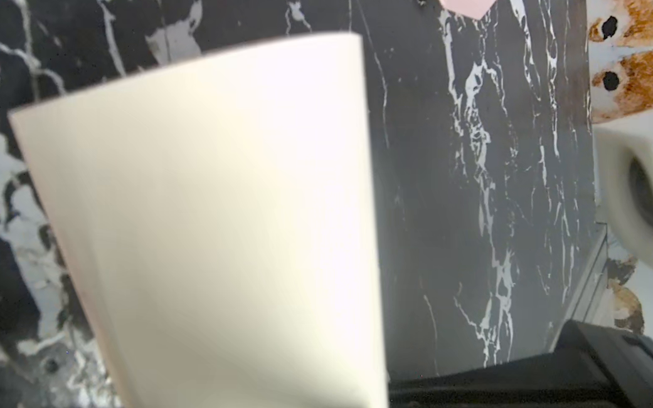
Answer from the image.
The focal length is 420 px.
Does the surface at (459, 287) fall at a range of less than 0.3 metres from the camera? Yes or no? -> yes
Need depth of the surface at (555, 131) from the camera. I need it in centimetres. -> approximately 34.5 centimetres
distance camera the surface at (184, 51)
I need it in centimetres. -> approximately 9.7 centimetres
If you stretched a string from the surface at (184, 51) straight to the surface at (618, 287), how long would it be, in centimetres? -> approximately 55.9 centimetres
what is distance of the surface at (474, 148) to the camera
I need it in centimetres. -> approximately 23.2 centimetres
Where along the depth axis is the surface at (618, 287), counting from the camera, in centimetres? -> approximately 51.6 centimetres
